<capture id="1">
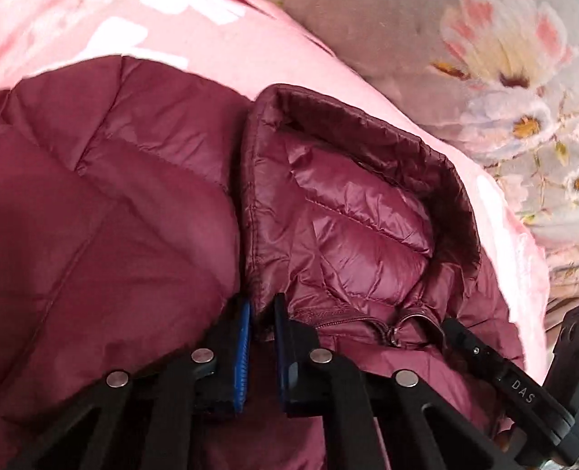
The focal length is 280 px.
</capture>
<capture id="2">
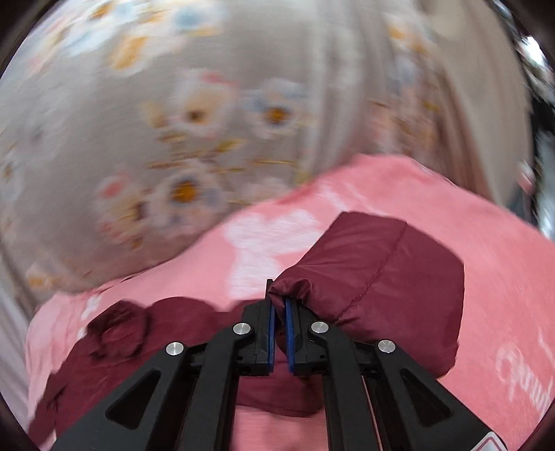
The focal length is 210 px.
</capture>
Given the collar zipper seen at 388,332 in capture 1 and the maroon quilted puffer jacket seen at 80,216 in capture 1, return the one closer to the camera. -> It looks like the maroon quilted puffer jacket is nearer.
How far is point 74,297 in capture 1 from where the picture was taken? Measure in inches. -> Estimated at 2.7 inches.
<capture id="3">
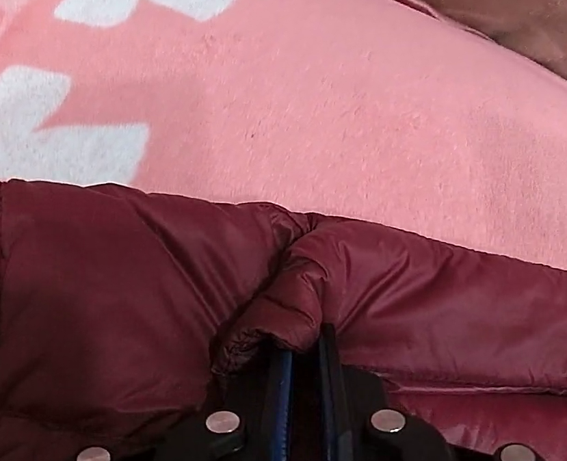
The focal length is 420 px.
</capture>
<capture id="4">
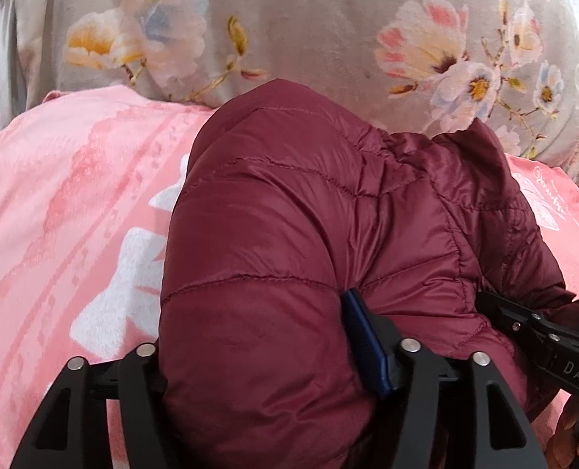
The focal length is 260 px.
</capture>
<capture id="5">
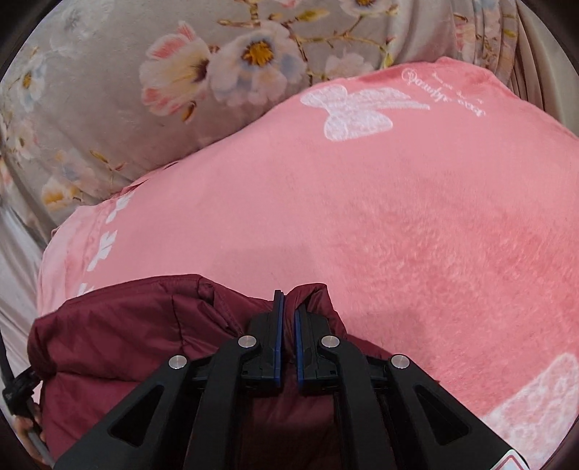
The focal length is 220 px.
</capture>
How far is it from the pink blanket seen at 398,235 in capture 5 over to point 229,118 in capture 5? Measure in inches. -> Straight line: 18.6 inches.
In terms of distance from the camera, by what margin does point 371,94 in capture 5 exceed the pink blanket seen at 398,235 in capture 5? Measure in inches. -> Around 8.2 inches, I think.
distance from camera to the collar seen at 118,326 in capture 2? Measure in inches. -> Its depth is about 14.5 inches.
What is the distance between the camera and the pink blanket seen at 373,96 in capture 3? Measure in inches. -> Maybe 7.2 inches.
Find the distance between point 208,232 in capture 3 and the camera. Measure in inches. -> Looks like 4.5 inches.
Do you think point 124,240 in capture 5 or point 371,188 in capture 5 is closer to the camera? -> Going with point 371,188 in capture 5.
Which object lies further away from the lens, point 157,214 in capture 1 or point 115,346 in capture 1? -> I think point 157,214 in capture 1.
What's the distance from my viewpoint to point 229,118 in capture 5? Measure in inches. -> Somewhere near 17.9 inches.
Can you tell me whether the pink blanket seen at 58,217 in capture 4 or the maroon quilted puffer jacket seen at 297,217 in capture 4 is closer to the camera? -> It looks like the maroon quilted puffer jacket is nearer.
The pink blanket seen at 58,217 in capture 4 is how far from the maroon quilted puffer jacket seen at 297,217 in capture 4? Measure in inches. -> approx 10.4 inches
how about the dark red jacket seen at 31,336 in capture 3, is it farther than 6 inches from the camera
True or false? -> false
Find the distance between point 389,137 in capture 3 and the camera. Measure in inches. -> Its depth is about 6.8 inches.
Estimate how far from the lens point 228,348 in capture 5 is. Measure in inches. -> 2.9 inches or so.
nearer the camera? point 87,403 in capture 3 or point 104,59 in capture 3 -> Point 87,403 in capture 3 is nearer the lens.
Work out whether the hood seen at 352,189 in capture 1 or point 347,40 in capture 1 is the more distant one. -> I think point 347,40 in capture 1.
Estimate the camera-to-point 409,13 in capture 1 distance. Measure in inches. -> Roughly 8.6 inches from the viewpoint.
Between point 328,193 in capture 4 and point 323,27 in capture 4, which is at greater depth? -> point 323,27 in capture 4
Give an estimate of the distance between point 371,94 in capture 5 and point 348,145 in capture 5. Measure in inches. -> I get 8.9 inches.
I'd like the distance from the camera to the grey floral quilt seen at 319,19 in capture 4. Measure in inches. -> 11.2 inches.
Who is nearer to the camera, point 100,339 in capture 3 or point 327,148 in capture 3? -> Point 100,339 in capture 3 is in front.
